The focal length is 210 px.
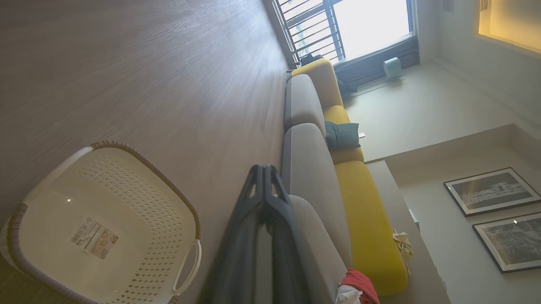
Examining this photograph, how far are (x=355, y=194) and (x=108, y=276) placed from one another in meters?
1.666

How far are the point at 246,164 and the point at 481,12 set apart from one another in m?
3.018

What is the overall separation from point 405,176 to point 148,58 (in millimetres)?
2540

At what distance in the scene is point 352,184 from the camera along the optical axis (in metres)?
1.789

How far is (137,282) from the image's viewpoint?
1.380 ft

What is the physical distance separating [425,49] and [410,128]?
5.414ft

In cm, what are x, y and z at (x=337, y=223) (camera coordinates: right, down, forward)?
(37.5, 42.9, 114.0)

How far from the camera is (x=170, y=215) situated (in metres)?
0.488

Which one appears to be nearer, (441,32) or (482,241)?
(482,241)

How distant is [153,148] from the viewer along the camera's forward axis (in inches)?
23.72

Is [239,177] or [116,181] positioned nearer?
[116,181]

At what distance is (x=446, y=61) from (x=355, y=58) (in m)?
1.294

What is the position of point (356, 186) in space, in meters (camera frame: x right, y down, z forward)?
(0.745, 0.350, 1.755)

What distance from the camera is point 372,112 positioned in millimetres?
2828

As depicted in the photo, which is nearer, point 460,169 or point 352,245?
point 352,245

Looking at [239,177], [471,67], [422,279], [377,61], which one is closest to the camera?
[239,177]

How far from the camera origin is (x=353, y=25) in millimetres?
3125

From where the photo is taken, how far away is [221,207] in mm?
820

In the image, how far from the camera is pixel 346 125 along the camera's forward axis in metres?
2.243

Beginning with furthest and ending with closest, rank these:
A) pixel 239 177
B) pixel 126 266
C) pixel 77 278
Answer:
pixel 239 177, pixel 126 266, pixel 77 278

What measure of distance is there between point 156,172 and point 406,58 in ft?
12.943

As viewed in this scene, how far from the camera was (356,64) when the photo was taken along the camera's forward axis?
10.877 ft

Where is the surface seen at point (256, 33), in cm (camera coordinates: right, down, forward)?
(-12.8, -112.1, 206.6)
